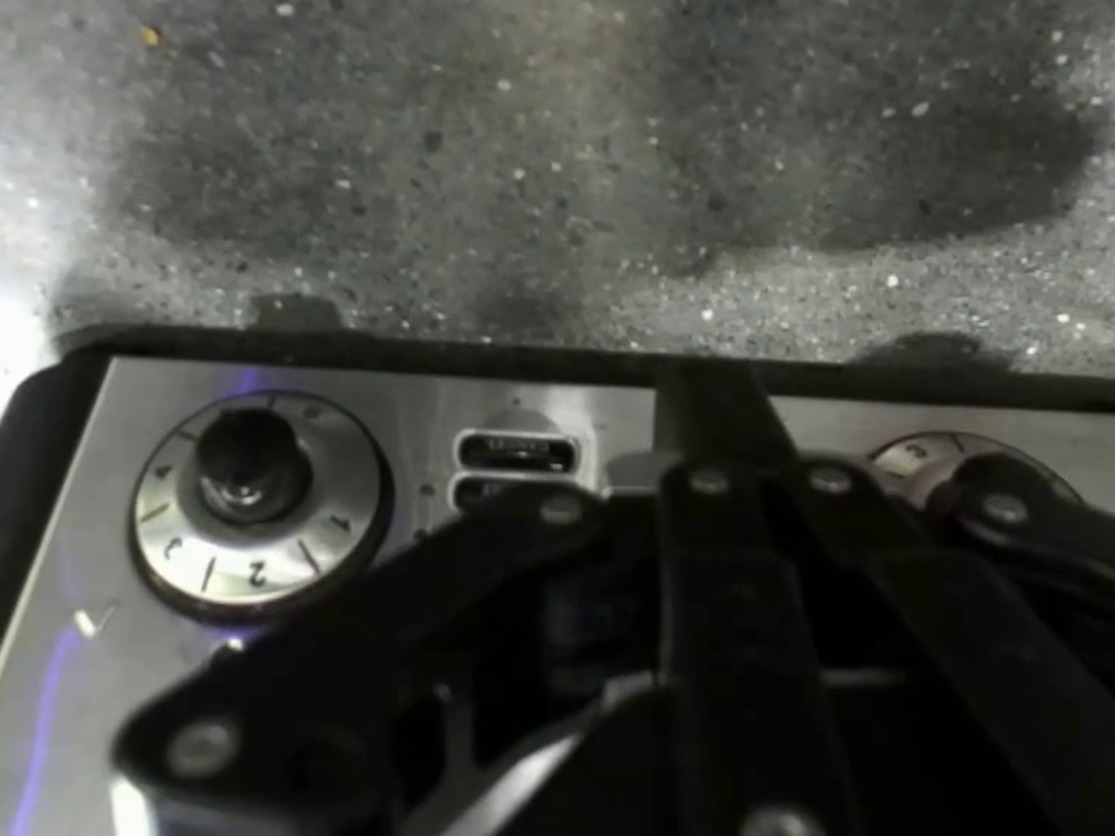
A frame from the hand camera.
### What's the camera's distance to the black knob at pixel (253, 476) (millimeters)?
Roughly 192 millimeters

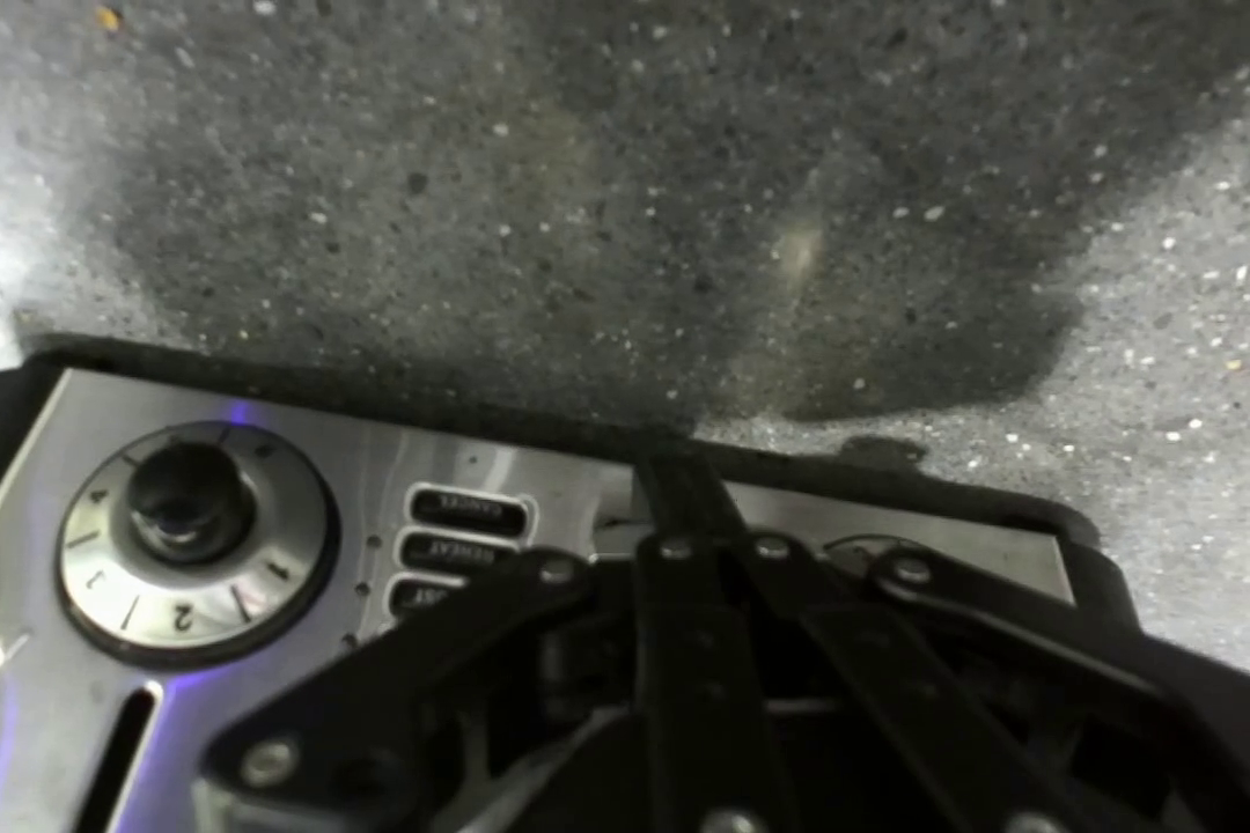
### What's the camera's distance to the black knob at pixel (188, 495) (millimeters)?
Roughly 147 millimeters

